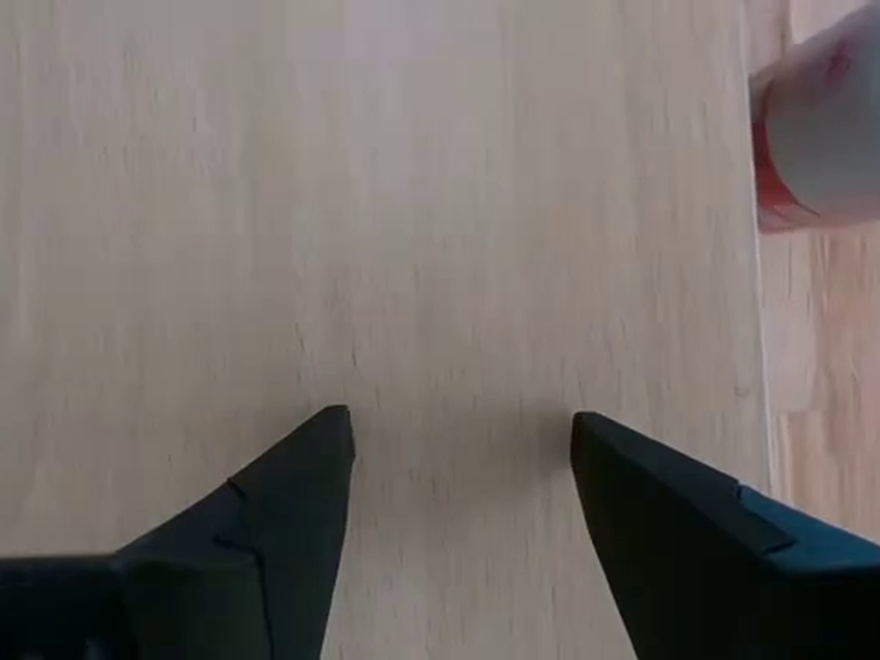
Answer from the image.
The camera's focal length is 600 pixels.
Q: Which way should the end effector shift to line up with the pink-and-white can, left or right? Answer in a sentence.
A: To grasp the pink-and-white can, the jaws have to slide right.
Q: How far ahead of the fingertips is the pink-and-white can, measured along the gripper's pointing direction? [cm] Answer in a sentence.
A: The remaining forward travel before the fingers are even with the pink-and-white can is 7.2 centimetres.
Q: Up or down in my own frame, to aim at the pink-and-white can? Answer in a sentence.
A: Aiming the end effector at the pink-and-white can requires, in the camera image, a move up.
